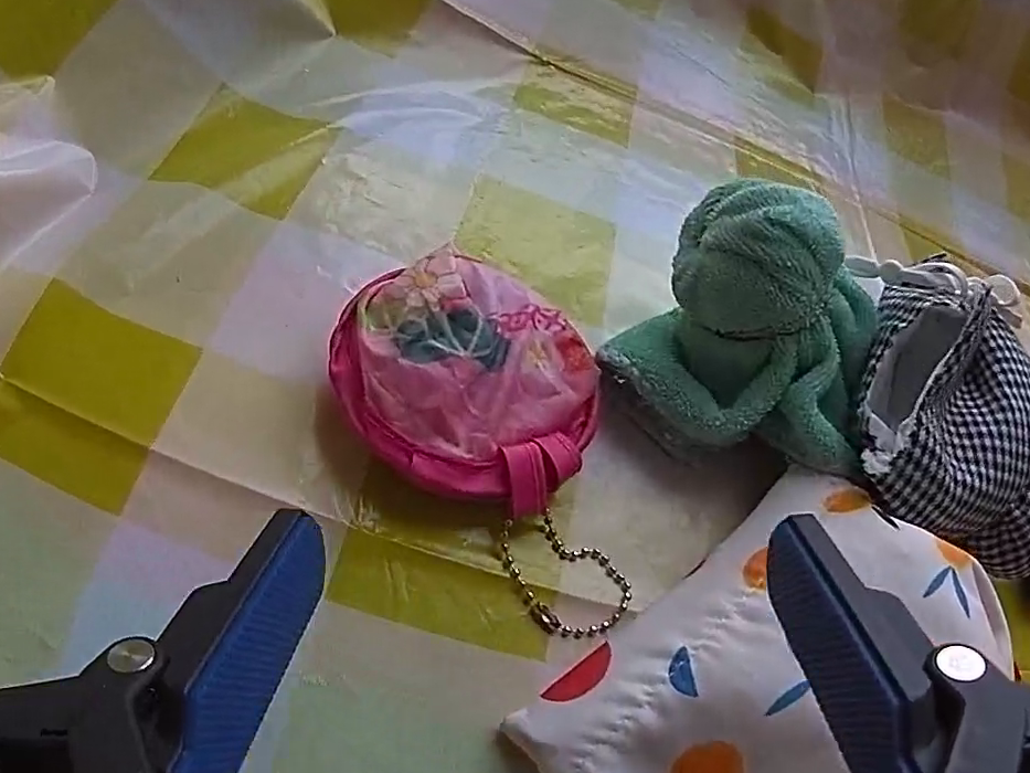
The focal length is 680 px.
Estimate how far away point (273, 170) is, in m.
0.22
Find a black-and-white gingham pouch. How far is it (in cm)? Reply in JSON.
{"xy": [958, 426], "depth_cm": 18.3}
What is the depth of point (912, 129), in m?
0.40
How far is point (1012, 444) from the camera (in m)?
0.17
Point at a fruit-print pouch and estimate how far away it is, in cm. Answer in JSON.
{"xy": [732, 747], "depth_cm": 12.7}
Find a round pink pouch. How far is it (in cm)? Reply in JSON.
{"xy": [464, 391], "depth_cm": 17.3}
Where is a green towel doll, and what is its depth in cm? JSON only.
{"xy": [760, 327], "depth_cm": 18.9}
